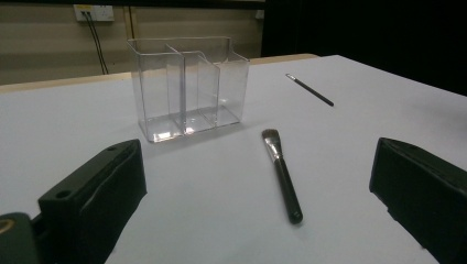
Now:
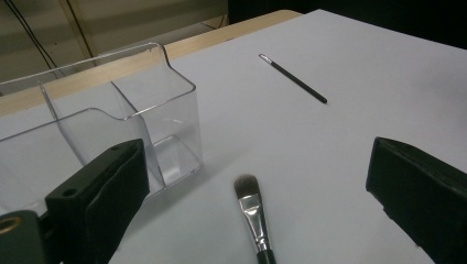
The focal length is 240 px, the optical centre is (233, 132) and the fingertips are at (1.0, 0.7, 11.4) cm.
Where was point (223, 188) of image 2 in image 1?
[254, 134]
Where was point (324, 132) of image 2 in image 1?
[329, 120]
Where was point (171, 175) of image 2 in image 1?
[219, 123]
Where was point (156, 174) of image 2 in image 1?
[211, 120]
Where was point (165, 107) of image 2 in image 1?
[227, 67]
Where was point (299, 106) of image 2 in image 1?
[312, 104]
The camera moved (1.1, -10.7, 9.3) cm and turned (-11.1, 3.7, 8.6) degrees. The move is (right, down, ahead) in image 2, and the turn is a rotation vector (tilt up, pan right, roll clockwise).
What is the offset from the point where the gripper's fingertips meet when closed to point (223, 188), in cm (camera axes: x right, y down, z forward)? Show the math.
Same point in image 1: (254, 134)
Lens distortion: small
Without the rotation = (254, 134) rotated by (11.1, -3.7, -8.6) degrees = (235, 85)
Parallax in y = 85 - 188 = -103 px
Pixels from centre = 85 - 132 = -47 px
Depth = (focal length * move down - pixels from centre * move ahead) / parallax = (240 * (-10.7) - (-47) * 9.3) / (-103) = (-2568 - (-437.1)) / (-103) = -2130.9 / (-103) = 20.7 cm
Right of the camera = (x - centre x) * depth / focal length = (223 - 233) * 20.7 / 240 = -0.9 cm
Down from the camera = (y - centre y) * depth / focal length = (188 - 132) * 20.7 / 240 = 4.8 cm
From the fingertips = (right, down, depth) - fingertips = (-0.9, 4.8, 20.7) - (1.0, 0.7, 11.4) = (-1.9, 4.1, 9.3) cm
Between the fingers? no
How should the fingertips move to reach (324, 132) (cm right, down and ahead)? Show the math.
Same point in image 1: (329, 120)
Lens distortion: small
Without the rotation = (329, 120) rotated by (11.1, -3.7, -8.6) degrees = (308, 60)
Parallax in y = 60 - 132 = -72 px
Pixels from centre = 60 - 132 = -72 px
Depth = (focal length * move down - pixels from centre * move ahead) / parallax = (240 * (-10.7) - (-72) * 9.3) / (-72) = (-2568 - (-669.6)) / (-72) = -1898.4 / (-72) = 26.4 cm
Right of the camera = (x - centre x) * depth / focal length = (324 - 233) * 26.4 / 240 = 10.0 cm
Down from the camera = (y - centre y) * depth / focal length = (132 - 132) * 26.4 / 240 = 0.0 cm
From the fingertips = (right, down, depth) - fingertips = (10.0, 0.0, 26.4) - (1.0, 0.7, 11.4) = (9.0, -0.7, 15.0) cm
Between the fingers? no
